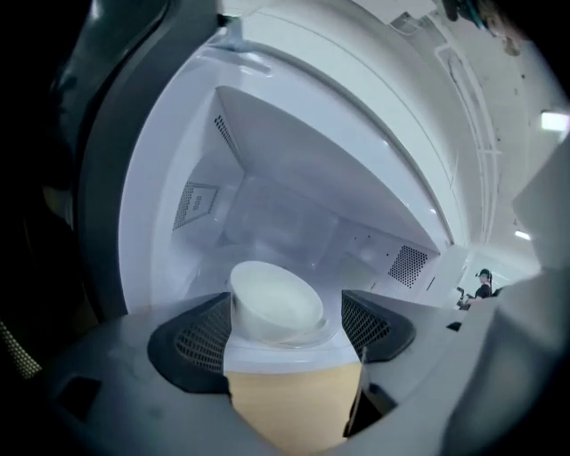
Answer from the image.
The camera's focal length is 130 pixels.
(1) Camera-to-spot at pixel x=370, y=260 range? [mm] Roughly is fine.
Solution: 239 millimetres
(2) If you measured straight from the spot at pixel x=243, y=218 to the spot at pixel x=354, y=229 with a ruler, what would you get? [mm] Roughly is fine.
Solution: 274 millimetres
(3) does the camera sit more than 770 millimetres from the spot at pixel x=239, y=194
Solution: no
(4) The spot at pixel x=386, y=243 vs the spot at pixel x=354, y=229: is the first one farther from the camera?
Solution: no
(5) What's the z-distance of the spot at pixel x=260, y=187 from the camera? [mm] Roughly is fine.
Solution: 315 millimetres
